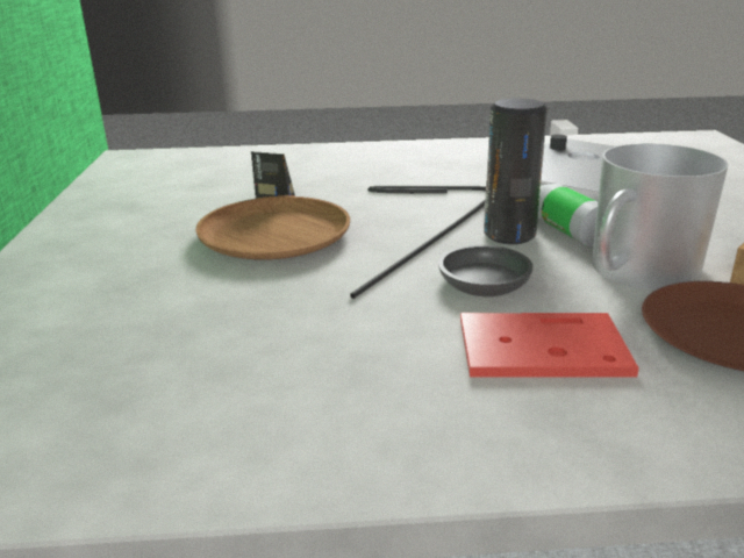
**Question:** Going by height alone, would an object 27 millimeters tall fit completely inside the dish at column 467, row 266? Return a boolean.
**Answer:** False

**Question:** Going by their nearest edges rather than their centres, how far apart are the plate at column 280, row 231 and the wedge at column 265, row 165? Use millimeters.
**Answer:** 4 millimeters

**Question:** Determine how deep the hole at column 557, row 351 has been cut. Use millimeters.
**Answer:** 4 millimeters

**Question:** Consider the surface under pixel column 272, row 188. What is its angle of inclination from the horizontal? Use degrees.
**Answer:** 90°

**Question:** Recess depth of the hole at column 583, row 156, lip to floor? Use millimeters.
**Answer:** 4 millimeters

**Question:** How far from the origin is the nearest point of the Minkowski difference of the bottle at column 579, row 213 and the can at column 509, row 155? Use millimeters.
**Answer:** 13 millimeters

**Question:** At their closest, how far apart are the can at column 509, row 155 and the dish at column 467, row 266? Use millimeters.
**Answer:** 44 millimeters

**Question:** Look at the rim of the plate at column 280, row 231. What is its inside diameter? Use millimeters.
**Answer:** 148 millimeters

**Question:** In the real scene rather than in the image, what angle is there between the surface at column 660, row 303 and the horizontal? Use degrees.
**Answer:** 22°

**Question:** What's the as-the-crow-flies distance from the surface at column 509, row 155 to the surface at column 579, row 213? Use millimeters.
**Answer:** 91 millimeters

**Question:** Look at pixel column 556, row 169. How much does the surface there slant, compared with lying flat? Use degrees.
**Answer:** 0°

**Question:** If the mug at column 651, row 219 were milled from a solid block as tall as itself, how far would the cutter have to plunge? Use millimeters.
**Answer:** 100 millimeters

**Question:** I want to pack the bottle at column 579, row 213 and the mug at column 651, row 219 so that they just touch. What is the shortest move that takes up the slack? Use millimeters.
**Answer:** 10 millimeters

